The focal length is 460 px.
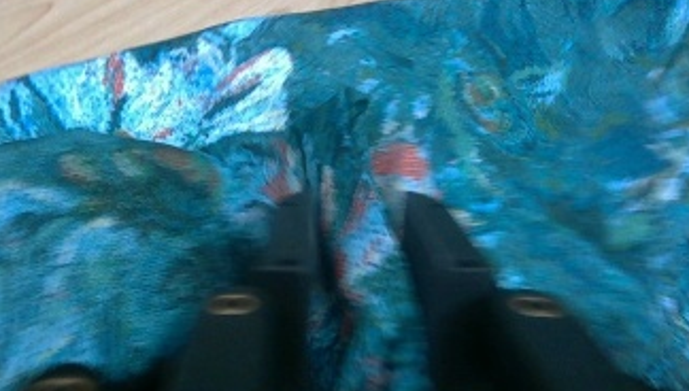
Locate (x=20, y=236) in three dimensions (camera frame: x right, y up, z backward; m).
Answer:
(-0.063, -0.008, -0.085)

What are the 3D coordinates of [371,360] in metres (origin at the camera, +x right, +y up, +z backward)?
(0.005, -0.029, -0.083)

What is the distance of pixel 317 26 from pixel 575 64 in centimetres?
8.7

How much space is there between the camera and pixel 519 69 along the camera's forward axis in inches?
5.55

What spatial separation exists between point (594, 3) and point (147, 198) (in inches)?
6.45

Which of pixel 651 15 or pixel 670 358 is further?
pixel 651 15

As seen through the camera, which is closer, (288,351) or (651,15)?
(288,351)

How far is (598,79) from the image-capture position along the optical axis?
0.501 ft

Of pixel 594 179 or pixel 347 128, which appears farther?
pixel 594 179

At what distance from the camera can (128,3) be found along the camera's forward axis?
0.176 m

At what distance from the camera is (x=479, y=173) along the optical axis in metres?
0.109

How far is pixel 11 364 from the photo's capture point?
0.080 metres

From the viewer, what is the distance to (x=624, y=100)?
0.151 meters

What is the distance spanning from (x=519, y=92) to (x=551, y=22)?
39mm

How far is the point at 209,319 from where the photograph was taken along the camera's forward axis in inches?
2.51

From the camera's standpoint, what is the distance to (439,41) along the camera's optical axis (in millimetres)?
126

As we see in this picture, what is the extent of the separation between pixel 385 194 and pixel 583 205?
58 millimetres

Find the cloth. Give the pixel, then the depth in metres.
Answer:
[549,96], 0.142 metres
